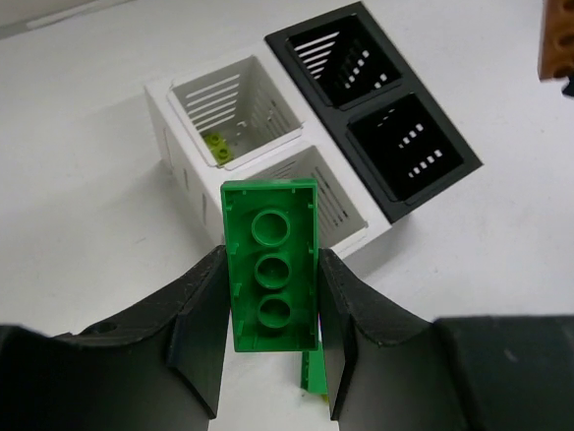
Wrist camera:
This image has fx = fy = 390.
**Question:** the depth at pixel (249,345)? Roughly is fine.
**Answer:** around 141 mm

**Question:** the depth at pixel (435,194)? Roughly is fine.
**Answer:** around 306 mm

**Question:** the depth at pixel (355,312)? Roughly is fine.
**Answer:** around 83 mm

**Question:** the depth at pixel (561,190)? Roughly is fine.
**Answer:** around 497 mm

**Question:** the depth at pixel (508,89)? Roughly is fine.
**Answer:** around 532 mm

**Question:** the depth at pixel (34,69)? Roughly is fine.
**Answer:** around 410 mm

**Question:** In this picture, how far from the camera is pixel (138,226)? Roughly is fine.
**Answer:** around 382 mm

